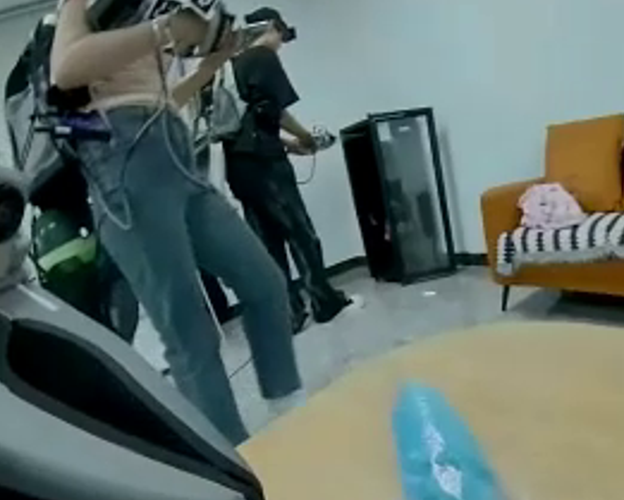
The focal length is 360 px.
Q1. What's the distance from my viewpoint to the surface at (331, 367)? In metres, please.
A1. 1.48 metres, roughly.

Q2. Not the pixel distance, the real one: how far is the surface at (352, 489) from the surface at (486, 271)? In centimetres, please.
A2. The distance is about 211 centimetres.

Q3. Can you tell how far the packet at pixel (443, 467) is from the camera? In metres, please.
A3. Approximately 0.15 metres.

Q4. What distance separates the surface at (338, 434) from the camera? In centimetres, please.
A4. Around 28 centimetres.

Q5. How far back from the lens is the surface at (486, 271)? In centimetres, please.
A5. Roughly 206 centimetres from the viewpoint.

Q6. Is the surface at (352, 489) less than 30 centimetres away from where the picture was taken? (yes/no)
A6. yes

